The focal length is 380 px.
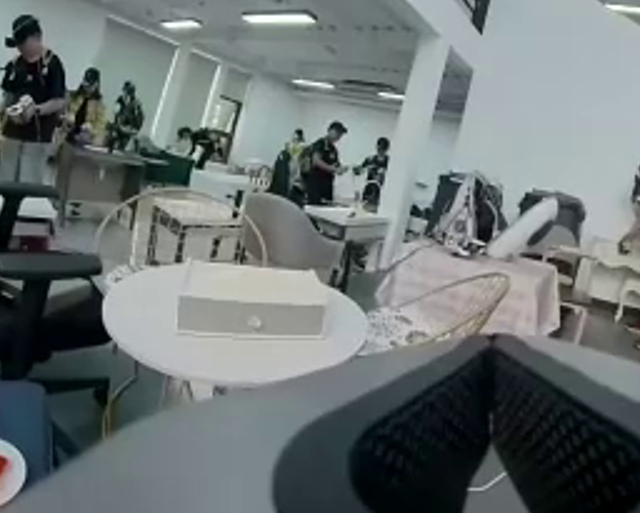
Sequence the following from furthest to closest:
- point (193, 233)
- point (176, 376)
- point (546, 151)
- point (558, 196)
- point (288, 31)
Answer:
point (288, 31), point (546, 151), point (558, 196), point (193, 233), point (176, 376)

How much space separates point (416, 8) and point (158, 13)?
4.849m

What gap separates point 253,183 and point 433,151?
2702 millimetres

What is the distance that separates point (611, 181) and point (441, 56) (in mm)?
2192

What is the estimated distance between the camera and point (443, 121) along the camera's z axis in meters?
5.377

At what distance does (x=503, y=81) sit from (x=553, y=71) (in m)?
0.595

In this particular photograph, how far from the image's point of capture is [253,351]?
2.166ft

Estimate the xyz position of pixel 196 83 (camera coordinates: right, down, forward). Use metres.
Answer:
(-2.320, -2.825, 6.562)

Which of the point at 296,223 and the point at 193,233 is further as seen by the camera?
the point at 193,233

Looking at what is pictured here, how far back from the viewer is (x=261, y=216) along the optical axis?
5.164 feet

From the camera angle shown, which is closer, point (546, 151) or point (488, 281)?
point (488, 281)

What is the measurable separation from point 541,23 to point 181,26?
516.9cm

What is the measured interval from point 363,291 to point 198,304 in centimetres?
263.4

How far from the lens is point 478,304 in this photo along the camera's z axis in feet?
4.645

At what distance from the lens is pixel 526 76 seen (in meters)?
3.349

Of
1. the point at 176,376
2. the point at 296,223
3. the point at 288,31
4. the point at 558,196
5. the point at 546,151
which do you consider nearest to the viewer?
the point at 176,376

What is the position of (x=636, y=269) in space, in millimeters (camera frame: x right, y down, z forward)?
(2857, 290, 2748)

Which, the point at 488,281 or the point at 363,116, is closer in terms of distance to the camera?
the point at 488,281

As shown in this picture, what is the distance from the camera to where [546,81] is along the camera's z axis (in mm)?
3209

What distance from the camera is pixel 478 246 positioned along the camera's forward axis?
1.627 meters

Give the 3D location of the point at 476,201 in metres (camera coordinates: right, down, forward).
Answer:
(0.751, -0.255, 1.753)

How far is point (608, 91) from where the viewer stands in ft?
9.105

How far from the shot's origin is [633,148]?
2.701 metres
